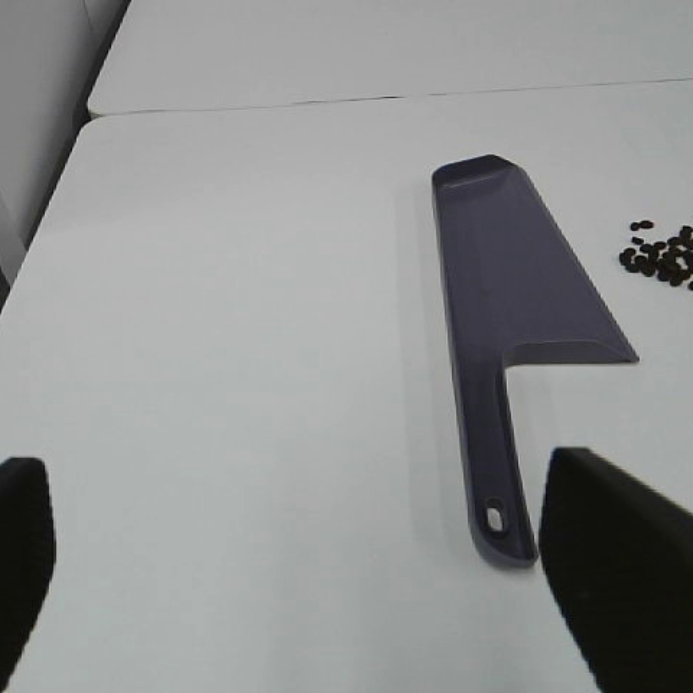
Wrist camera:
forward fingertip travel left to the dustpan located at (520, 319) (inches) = 13.1
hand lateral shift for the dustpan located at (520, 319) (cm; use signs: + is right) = +15.4
